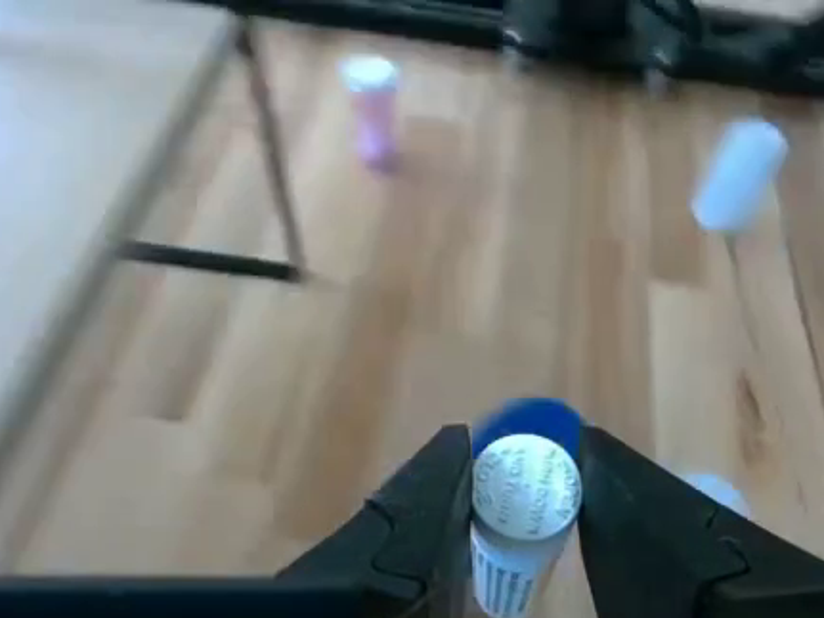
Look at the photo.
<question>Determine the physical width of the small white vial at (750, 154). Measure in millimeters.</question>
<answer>35</answer>
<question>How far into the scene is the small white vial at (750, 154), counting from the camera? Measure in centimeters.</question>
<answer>34.3</answer>
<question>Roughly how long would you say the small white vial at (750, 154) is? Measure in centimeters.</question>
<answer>6.8</answer>
